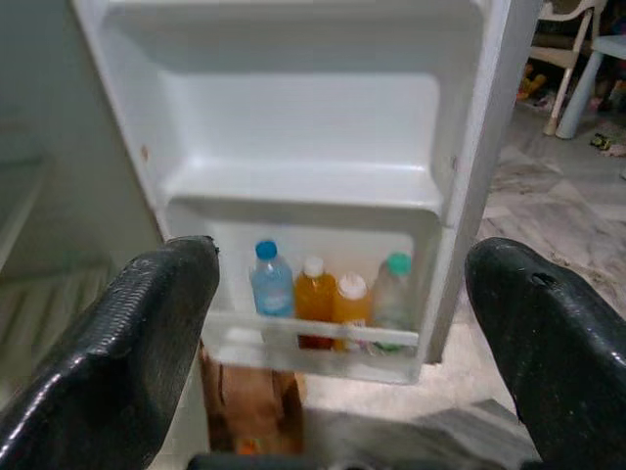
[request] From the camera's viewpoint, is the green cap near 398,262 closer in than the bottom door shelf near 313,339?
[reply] yes
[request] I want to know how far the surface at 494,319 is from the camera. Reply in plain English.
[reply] It's about 9.1 centimeters away.
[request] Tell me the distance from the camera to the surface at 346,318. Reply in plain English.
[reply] The surface at 346,318 sits about 57.2 centimeters away.
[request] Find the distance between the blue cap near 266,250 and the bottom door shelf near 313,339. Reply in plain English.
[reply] Straight line: 17.5 centimeters.
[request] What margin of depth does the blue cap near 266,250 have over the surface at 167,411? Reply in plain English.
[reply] The blue cap near 266,250 is farther by 46.8 centimeters.
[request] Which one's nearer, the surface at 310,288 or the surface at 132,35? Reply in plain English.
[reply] That's the surface at 132,35.
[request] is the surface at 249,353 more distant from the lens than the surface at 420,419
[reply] no
